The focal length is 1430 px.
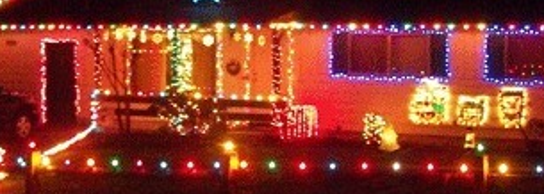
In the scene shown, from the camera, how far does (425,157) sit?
2135cm

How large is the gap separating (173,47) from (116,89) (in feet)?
4.58

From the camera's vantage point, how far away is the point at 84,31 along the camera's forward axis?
86.2 ft

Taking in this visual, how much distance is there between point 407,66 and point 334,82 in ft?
4.33

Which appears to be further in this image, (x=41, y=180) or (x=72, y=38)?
(x=72, y=38)

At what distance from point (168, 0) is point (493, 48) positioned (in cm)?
648

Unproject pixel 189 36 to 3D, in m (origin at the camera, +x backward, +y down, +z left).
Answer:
(-25.58, -1.09, 1.47)

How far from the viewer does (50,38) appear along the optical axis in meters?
26.9

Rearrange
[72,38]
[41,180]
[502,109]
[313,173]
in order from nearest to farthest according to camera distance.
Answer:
[313,173], [41,180], [502,109], [72,38]

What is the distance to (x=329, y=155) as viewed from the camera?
2186cm

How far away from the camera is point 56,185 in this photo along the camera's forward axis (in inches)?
742

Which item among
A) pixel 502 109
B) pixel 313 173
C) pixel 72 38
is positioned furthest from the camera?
pixel 72 38

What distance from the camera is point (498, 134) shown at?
74.7ft

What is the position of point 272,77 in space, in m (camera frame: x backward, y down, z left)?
(-24.77, -0.34, 0.00)

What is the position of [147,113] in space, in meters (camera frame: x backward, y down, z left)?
(-25.37, 0.29, 2.23)

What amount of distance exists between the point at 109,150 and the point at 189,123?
1916 mm

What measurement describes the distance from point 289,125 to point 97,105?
3996mm

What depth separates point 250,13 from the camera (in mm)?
24587

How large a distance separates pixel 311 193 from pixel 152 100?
8226 millimetres

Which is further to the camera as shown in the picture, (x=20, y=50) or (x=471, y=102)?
(x=20, y=50)

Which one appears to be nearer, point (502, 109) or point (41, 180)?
point (41, 180)

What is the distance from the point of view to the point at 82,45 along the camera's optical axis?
87.2ft

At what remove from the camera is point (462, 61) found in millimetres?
23009
